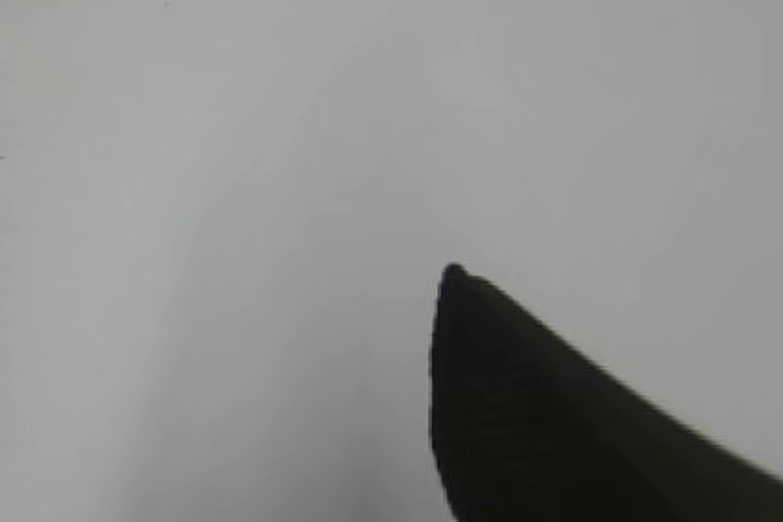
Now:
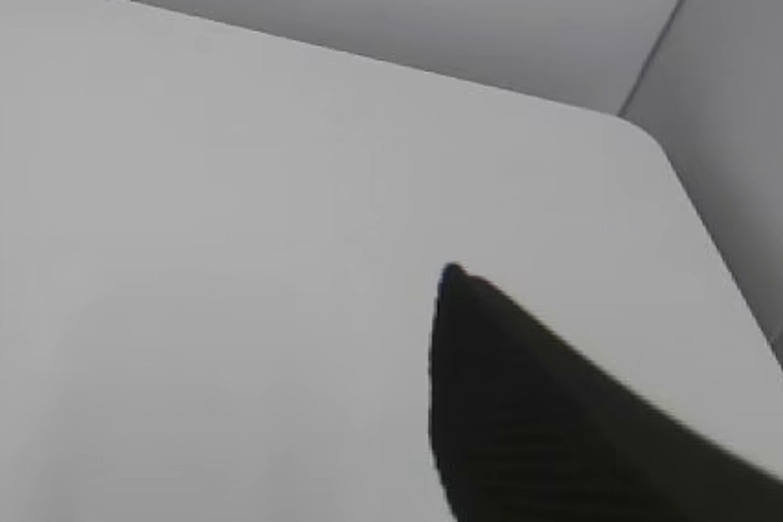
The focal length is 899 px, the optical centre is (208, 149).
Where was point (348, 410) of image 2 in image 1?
[487, 24]
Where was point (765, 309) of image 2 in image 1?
out of view
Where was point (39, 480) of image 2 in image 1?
[254, 72]
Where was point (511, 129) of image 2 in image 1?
out of view
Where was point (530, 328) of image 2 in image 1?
on the gripper
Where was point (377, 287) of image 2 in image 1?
out of view
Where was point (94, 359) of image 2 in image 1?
out of view
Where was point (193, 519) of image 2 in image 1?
[366, 94]
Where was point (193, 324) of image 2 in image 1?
out of view
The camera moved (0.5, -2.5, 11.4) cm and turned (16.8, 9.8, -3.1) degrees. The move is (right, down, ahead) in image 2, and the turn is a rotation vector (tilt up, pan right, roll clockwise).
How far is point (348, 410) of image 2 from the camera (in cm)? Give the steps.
Match in image 1: (487, 24)
Lens distortion: small
Corrected for the turn = (487, 24) rotated by (-16.8, -9.8, 3.1) degrees = (324, 301)
Disparity in y = 301 - 410 = -109 px
Pixels from centre = 301 - 149 = 152 px
Depth = (focal length * move down - pixels from centre * move ahead) / disparity = (899 * (-2.5) - 152 * 11.4) / (-109) = (-2247.5 - 1732.8) / (-109) = -3980.3 / (-109) = 36.5 cm
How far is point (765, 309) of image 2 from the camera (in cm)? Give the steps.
Match in image 1: out of view, so can't triangulate
Estimated depth ≈ 51.6 cm
